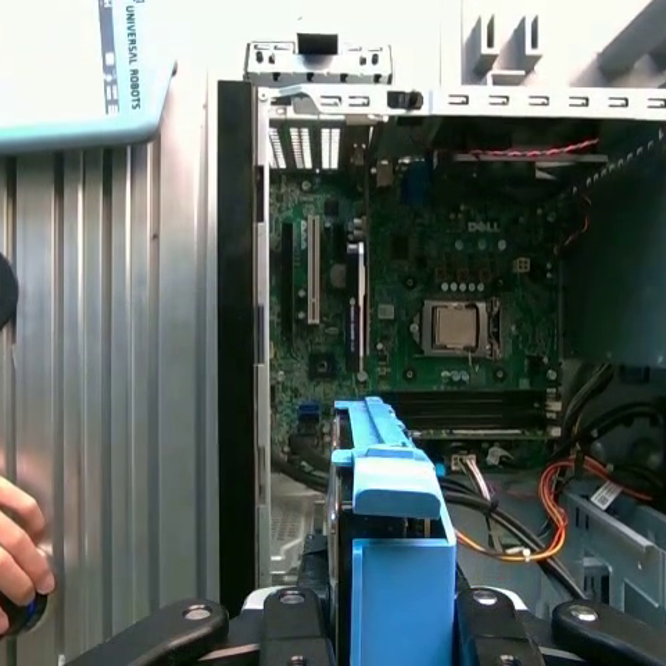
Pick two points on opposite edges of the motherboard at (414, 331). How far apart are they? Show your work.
Physical size ≈ 20.8 cm
Endpoints: (410, 165), (417, 432)
Apparent size = √((417 - 410)² + (432 - 165)²) = 267 px
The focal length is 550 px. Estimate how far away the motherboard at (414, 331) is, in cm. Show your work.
Distance = focal length · physical size / apparent size = 550 · 20.8 / 267 = 42.8 cm
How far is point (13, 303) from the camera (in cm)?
45.1
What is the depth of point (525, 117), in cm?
29.5
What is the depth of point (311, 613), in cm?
10.4
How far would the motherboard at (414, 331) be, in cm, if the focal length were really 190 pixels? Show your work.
Distance = focal length · physical size / apparent size = 190 · 20.8 / 267 = 14.8 cm
